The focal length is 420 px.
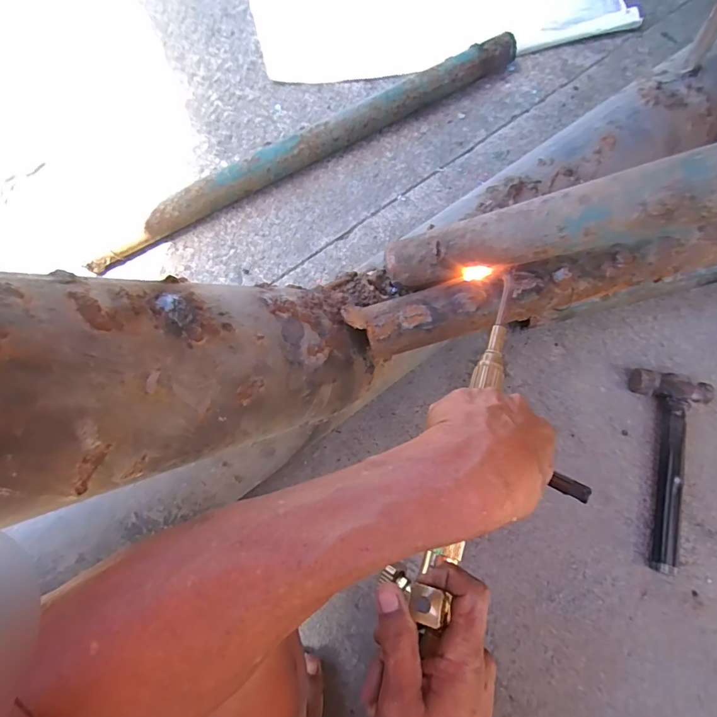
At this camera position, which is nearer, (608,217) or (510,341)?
(608,217)

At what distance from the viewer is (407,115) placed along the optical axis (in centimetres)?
85.1

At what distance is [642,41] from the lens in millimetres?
908

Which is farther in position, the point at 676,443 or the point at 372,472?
the point at 676,443

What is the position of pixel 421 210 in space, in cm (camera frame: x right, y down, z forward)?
(11.7, -27.6, 78.2)

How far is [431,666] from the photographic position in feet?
0.892

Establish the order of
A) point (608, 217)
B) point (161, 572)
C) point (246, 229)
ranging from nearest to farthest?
point (161, 572), point (608, 217), point (246, 229)

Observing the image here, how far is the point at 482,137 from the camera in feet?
2.743

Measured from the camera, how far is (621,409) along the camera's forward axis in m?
0.627

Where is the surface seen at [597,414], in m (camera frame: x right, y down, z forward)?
(0.356, 0.083, 0.625)

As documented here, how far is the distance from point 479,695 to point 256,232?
28.84 inches

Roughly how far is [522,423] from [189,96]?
1.022 metres

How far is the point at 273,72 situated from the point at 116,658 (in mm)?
1067

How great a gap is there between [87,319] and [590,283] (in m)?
0.452

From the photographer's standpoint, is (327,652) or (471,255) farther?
(327,652)

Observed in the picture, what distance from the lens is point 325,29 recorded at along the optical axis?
3.351 feet

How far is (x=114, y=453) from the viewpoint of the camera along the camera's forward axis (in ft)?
0.875

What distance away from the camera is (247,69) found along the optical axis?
0.941 meters

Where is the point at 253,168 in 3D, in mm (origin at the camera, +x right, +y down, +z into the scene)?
(-191, -346, 764)

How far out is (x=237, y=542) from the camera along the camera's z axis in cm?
20.4

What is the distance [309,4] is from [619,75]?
0.743 metres

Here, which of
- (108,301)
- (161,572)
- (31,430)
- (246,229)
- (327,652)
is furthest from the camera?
(246,229)

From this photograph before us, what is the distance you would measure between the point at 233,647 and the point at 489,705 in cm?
18.8
